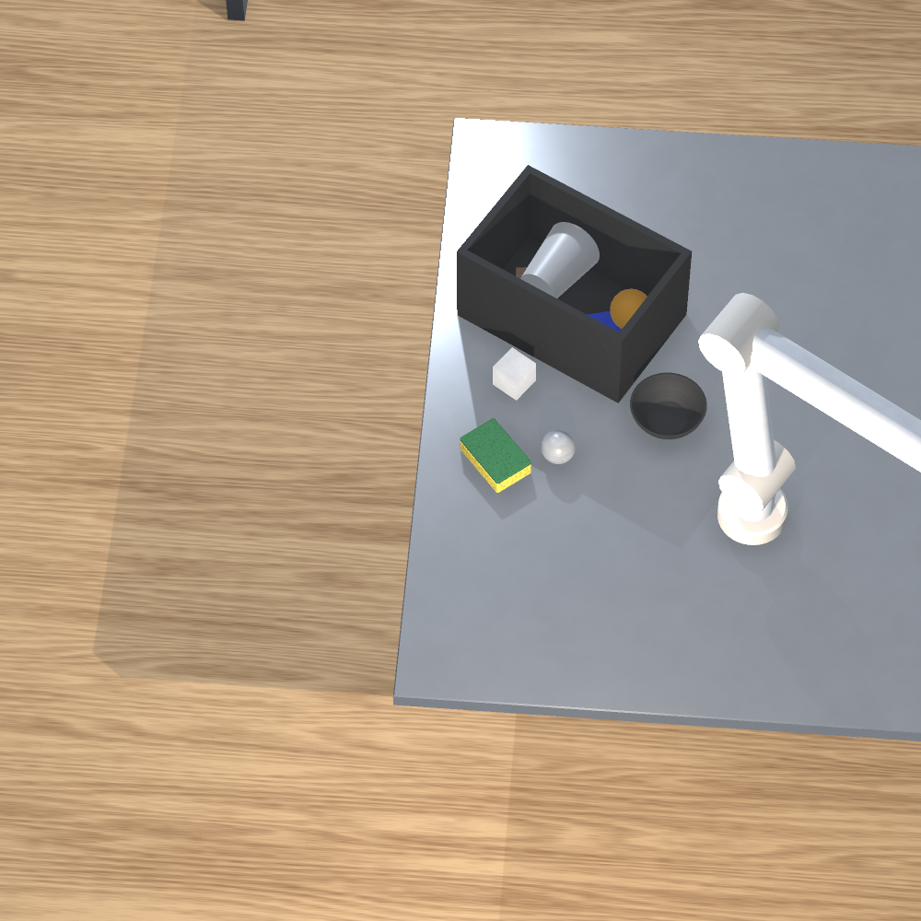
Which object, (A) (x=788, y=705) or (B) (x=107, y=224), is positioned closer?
(A) (x=788, y=705)

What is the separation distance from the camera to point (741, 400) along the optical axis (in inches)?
191.33

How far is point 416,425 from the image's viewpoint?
619.9cm

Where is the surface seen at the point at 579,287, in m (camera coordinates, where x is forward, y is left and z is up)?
(5.369, -0.188, 0.273)

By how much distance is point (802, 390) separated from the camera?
4742mm

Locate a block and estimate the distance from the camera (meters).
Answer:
(514,373), 5.230 meters

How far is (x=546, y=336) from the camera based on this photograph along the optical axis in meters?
5.233

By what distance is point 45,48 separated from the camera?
262.83 inches

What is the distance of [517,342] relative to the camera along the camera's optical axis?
5.299 metres

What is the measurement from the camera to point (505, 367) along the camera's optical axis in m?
5.236

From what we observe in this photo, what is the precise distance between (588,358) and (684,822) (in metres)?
0.970

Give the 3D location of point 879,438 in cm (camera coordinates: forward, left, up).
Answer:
(471.2, -58.0, 3.0)

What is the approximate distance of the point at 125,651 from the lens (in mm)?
5952

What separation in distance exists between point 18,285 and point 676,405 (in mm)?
1634

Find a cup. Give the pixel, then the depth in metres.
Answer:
(562,259), 5.257 metres

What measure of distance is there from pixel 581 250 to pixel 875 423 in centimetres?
74.0

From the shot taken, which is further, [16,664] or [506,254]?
[16,664]

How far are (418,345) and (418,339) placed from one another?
0.047ft

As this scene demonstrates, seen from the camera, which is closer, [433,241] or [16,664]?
[16,664]
